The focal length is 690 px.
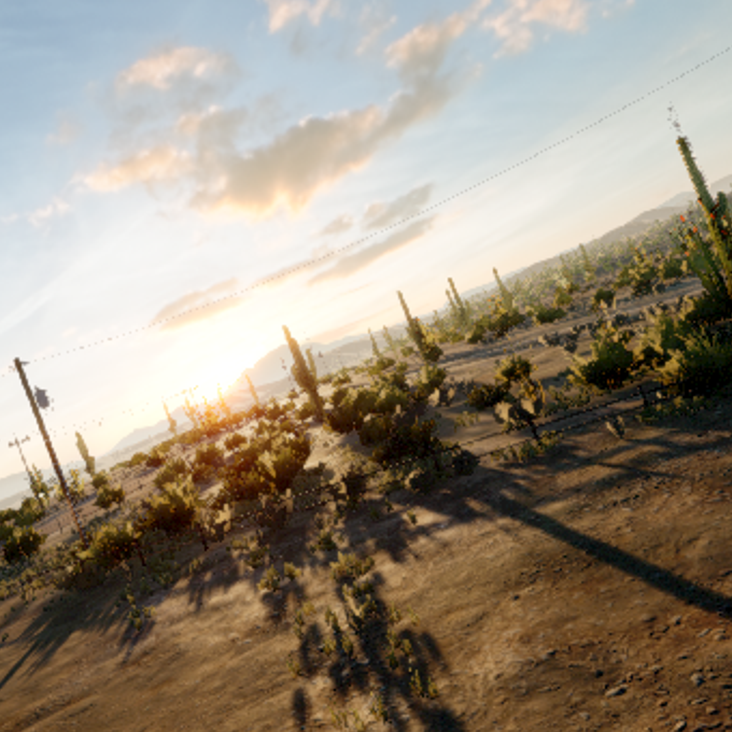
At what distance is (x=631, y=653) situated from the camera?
25.9 feet

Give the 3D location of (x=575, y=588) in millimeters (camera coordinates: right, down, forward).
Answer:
(2793, 3128, 10041)

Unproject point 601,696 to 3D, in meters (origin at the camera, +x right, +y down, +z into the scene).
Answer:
(2.26, 3.32, 7.22)

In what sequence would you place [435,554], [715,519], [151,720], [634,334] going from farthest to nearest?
[634,334] → [435,554] → [715,519] → [151,720]

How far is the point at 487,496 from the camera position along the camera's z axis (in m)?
16.2

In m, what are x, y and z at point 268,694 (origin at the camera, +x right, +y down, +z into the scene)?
(-1.47, 4.78, 9.72)

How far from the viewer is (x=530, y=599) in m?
10.1

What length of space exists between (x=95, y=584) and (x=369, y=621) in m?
13.7

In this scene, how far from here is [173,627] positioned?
14.4 metres

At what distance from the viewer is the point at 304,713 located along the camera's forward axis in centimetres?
882

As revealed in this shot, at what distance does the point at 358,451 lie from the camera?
31.4 metres

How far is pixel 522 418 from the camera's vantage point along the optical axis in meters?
23.5

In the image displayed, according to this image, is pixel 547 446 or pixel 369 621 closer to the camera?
pixel 369 621

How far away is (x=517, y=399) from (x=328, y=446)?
11.2 m

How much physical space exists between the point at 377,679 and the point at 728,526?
531 centimetres

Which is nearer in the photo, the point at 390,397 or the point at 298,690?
the point at 298,690

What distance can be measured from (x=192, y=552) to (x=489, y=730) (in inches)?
647

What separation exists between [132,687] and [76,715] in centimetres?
104

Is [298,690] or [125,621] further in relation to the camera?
[125,621]

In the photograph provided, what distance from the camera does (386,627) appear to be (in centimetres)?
1074

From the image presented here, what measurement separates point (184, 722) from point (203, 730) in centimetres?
66

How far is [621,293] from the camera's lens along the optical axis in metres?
82.2

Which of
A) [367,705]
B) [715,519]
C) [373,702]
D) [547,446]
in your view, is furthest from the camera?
[547,446]
